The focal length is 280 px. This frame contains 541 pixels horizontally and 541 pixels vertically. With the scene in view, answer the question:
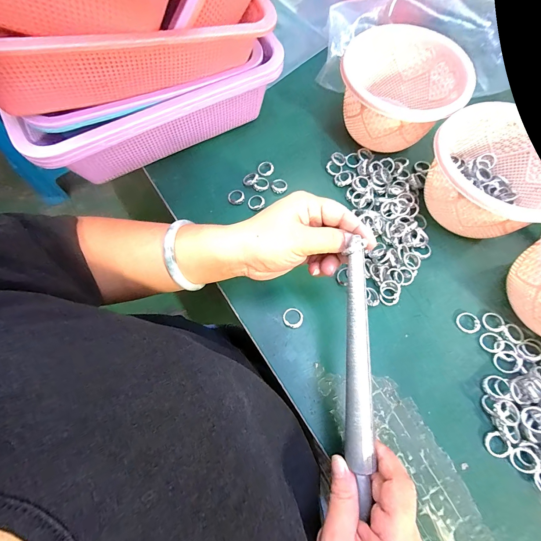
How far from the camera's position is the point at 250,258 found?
22.7cm

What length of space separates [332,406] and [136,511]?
19.6 centimetres

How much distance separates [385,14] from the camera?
1.195 feet

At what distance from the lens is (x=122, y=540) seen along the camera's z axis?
119 millimetres

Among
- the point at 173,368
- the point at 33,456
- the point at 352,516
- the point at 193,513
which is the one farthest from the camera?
the point at 352,516

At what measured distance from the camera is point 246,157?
0.376 metres

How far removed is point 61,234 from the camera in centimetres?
25.1

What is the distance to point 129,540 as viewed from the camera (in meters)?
0.120

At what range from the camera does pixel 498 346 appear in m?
0.292

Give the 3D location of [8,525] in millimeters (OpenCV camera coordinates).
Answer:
(-96, 94, 102)

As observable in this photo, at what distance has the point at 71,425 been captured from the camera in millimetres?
127

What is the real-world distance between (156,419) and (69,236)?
19.5cm

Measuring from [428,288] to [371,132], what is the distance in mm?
202

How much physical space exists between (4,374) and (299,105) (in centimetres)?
44.4

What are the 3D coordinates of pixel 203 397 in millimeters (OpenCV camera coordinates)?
(-41, 79, 171)

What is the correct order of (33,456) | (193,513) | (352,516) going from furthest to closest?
(352,516) > (193,513) > (33,456)

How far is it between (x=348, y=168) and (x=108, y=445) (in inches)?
14.81

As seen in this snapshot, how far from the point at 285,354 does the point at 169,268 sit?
0.147 meters

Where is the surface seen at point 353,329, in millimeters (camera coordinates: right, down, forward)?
(66, 47, 222)

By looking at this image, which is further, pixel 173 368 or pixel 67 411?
pixel 173 368

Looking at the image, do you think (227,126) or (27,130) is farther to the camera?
(227,126)

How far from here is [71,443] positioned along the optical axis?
0.123 m

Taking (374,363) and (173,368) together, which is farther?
(374,363)
